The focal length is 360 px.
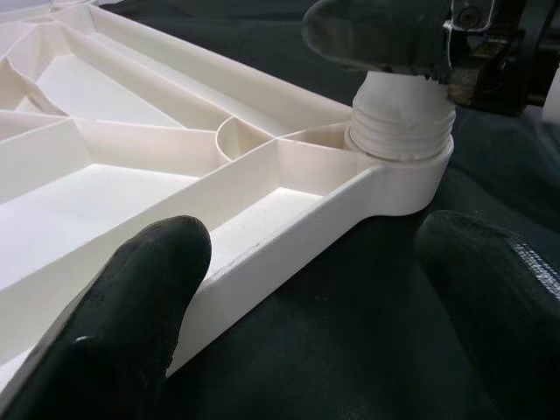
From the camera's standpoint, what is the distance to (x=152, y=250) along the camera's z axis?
0.214 ft

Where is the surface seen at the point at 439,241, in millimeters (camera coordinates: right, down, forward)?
(35, 7, 79)

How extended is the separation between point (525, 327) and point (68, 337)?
2.56 inches

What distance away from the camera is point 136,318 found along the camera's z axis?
0.054 m

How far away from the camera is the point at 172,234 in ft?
0.239

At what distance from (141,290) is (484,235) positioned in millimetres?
62

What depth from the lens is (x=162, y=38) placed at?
0.563 feet

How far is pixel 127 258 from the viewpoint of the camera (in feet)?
0.199

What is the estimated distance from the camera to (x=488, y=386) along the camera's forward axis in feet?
0.207

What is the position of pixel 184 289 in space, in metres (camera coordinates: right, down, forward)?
(-0.020, 0.016, 0.073)

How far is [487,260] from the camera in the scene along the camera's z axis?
0.063m

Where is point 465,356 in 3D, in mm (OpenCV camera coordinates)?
(35, 27, 66)

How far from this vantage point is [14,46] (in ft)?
0.530

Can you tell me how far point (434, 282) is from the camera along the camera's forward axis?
84mm
